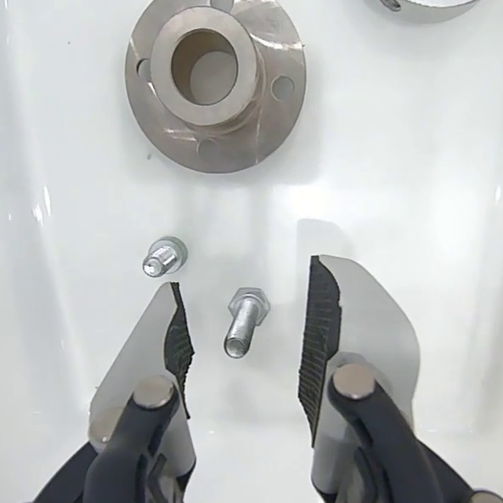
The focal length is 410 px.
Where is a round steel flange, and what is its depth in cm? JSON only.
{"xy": [210, 17], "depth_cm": 10.6}
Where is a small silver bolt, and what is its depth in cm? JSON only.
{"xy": [168, 253], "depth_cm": 14.1}
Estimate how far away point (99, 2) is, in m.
0.126
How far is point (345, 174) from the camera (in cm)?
14.0
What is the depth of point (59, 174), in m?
0.142
